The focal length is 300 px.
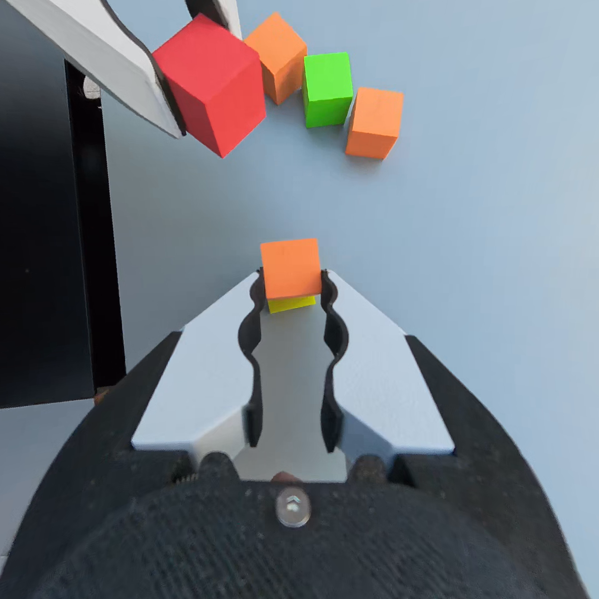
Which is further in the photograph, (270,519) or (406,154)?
(406,154)

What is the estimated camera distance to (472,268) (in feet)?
0.628

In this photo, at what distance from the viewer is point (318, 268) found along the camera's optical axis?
0.442 feet

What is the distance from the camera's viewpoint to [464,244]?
7.55 inches

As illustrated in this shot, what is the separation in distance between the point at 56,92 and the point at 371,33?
202 millimetres

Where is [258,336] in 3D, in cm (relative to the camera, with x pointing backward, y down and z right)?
(-11.1, 1.4, -1.5)

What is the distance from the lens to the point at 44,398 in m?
0.180

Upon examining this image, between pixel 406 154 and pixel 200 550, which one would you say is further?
pixel 406 154

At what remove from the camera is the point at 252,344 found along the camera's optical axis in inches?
4.17

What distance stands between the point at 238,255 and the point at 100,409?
0.424 feet

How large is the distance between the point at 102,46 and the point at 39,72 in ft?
0.553

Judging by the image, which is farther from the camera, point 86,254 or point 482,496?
point 86,254

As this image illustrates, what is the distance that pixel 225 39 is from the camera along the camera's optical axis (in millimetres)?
95

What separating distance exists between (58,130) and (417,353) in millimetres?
242

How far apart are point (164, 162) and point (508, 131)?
8.65 inches

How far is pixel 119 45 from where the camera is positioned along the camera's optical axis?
0.082 meters

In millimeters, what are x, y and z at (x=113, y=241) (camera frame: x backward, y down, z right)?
(-188, -37, -118)

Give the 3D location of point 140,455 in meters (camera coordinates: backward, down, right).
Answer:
(-0.061, 0.032, -0.032)

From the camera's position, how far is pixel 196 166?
0.614 feet

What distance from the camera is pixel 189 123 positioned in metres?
0.106

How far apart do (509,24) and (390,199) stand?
0.138 meters
